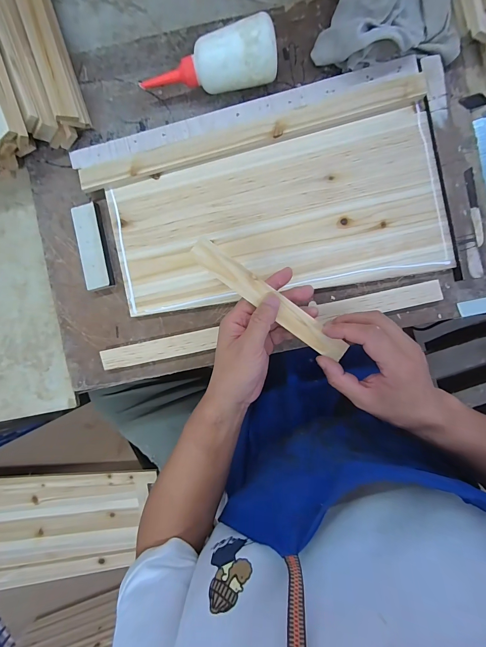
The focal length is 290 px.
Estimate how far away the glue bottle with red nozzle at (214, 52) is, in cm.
35.9
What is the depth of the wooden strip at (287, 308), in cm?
31.3
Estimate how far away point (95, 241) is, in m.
0.377
